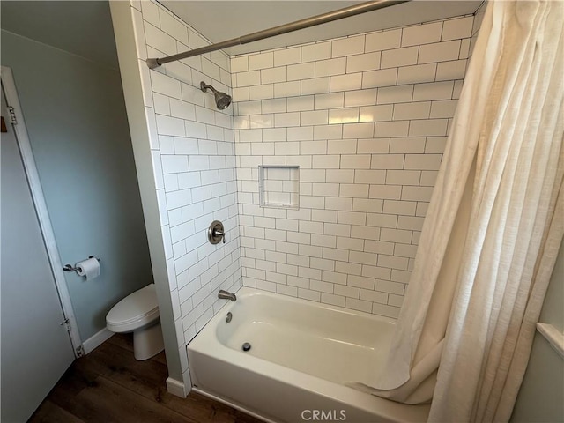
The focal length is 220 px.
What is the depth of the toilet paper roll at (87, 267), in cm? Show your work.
Opposite edges: (75, 267), (100, 267)
Actual span ~ 18.7 cm
Apparent span = 100 - 75 = 25 px
Distance = focal length * actual span / apparent span = 220 * 18.7 / 25 = 164.6 cm
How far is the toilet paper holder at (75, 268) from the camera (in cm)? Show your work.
Opposite edges: (63, 271), (99, 258)
Actual span ~ 26.9 cm
Apparent span = sqrt((99 - 63)**2 + (271 - 258)**2) = 38 px
Distance = focal length * actual span / apparent span = 220 * 26.9 / 38 = 155.7 cm
